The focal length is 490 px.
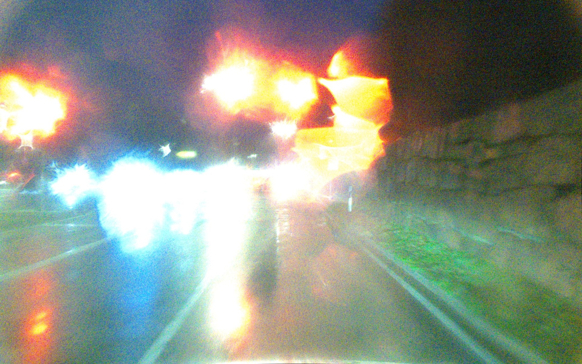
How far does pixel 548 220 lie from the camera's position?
607 cm

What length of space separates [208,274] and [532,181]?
4876mm

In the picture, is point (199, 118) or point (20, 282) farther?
point (199, 118)

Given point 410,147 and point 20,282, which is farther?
point 410,147

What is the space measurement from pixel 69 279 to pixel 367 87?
1082 inches

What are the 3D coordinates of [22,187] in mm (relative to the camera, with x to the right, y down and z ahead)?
(-25092, 711, 44898)

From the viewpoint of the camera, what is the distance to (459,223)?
9.04 meters

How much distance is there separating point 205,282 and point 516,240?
4.38 metres

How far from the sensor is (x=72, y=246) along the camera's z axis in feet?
32.9

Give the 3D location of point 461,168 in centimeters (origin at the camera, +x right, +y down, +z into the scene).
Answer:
(310, -19, 917)

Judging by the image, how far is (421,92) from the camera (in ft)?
77.6

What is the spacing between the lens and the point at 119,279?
282 inches

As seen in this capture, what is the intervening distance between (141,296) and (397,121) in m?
28.4

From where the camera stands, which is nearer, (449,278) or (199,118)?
(449,278)

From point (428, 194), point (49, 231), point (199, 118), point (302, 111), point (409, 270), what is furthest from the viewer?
point (199, 118)

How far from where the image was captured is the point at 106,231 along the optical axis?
41.7ft

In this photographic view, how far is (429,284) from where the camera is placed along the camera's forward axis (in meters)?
7.38

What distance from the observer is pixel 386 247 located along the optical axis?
10434mm

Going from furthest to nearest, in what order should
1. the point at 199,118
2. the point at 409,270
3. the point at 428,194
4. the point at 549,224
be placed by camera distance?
the point at 199,118 > the point at 428,194 > the point at 409,270 > the point at 549,224

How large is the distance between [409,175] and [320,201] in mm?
16064

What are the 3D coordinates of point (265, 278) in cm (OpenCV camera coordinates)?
(-45, 141, 730)

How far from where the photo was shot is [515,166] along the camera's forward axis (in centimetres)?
710

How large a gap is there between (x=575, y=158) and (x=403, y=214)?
7529mm
